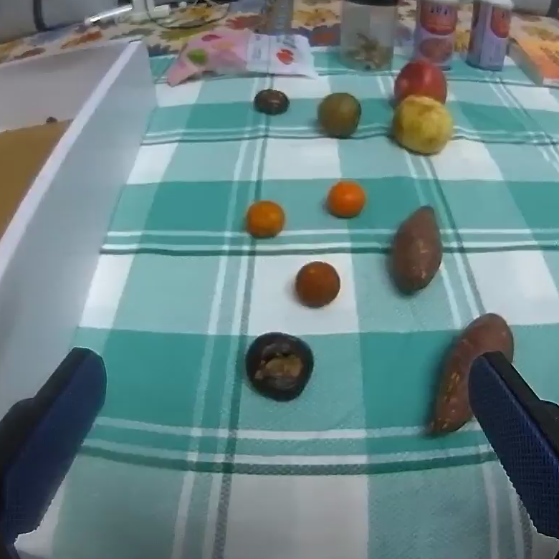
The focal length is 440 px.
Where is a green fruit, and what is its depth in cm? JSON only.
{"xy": [339, 113], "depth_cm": 45.7}
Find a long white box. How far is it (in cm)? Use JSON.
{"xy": [24, 307], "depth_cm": 23.0}
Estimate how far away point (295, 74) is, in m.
0.597
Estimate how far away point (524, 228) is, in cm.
35.8
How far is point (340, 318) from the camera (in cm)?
30.2
